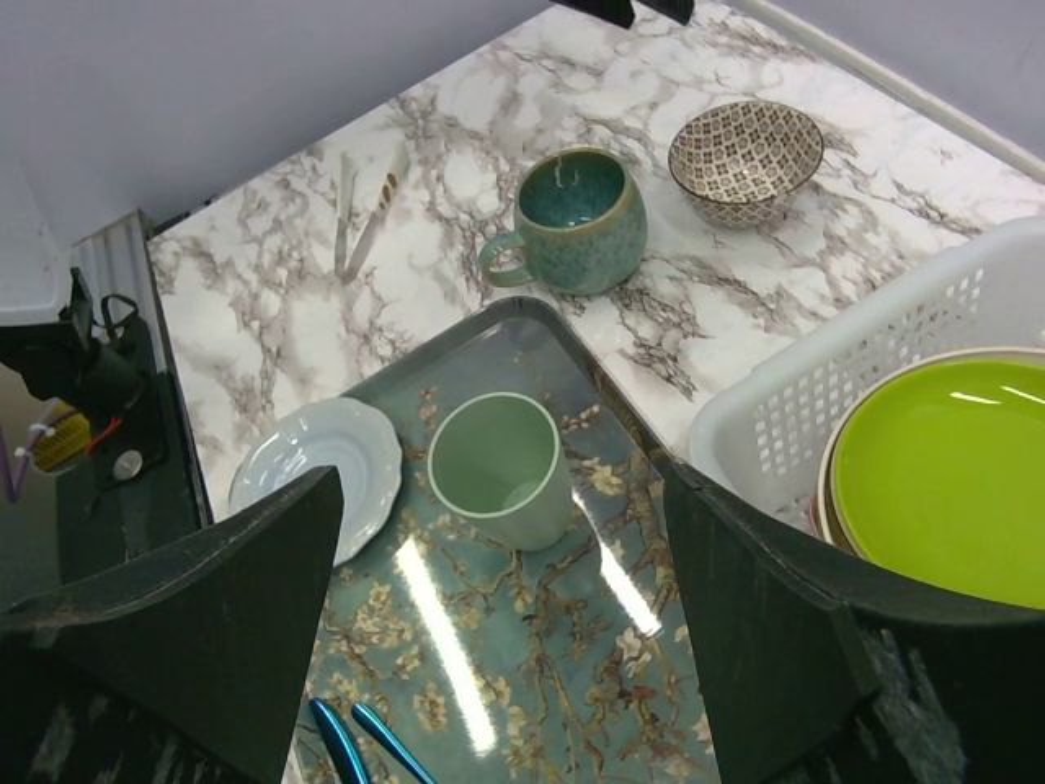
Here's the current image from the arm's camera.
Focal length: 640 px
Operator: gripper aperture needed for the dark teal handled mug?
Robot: 107 millimetres
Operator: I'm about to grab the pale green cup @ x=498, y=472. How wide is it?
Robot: 78 millimetres
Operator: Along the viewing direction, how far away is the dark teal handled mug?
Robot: 474 millimetres
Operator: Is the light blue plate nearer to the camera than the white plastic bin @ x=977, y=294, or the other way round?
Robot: the white plastic bin
